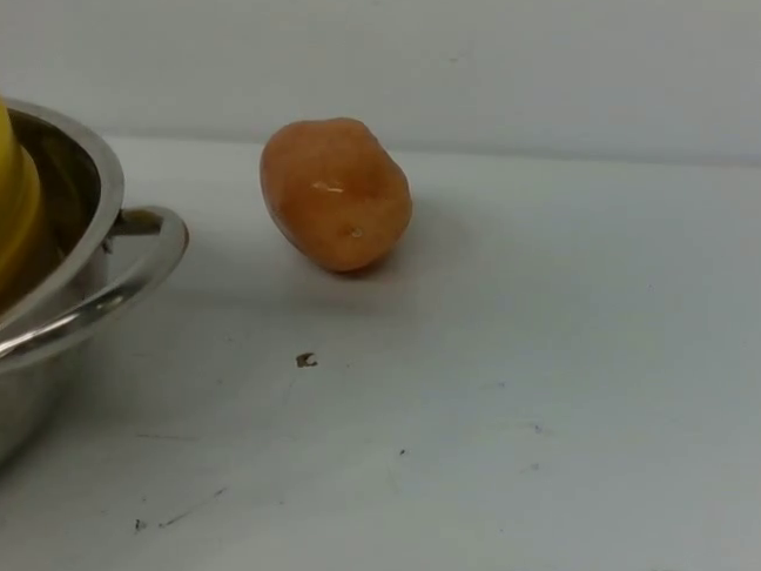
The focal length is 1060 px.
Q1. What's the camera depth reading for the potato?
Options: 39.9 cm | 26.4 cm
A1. 39.9 cm

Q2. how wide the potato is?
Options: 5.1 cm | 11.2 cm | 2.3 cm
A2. 5.1 cm

